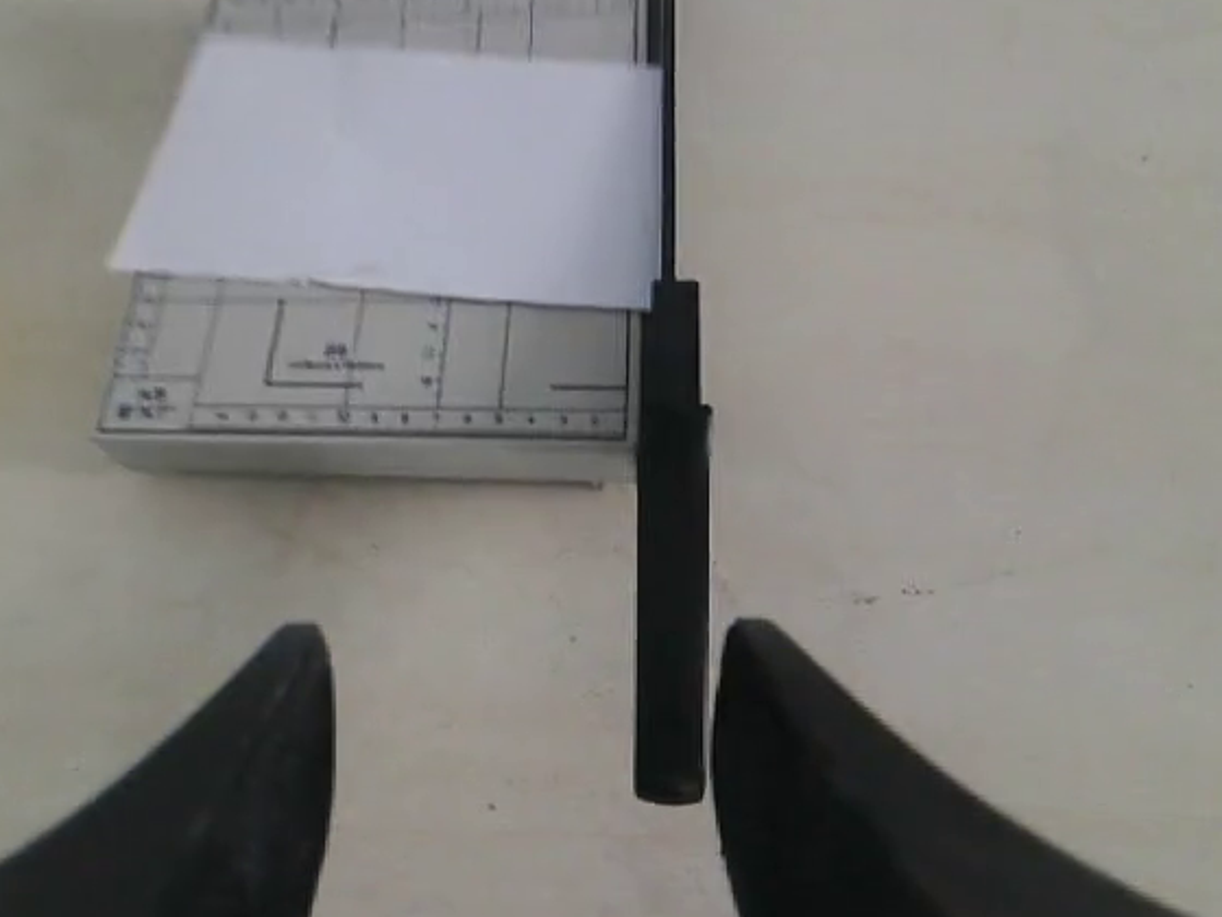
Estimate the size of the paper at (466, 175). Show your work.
Real size: about 18.6 cm
Endpoints: (157, 152), (660, 190)
Size in the image = sqrt((660 - 157)^2 + (190 - 152)^2) = 504 px
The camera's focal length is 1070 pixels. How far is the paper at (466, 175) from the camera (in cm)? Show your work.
Depth = focal length * real size / size in the image = 1070 * 18.6 / 504 = 39.5 cm
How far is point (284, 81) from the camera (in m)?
0.410
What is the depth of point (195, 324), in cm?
36.5
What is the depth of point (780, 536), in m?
0.351
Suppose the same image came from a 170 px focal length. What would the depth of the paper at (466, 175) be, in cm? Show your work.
Depth = focal length * real size / size in the image = 170 * 18.6 / 504 = 6.3 cm
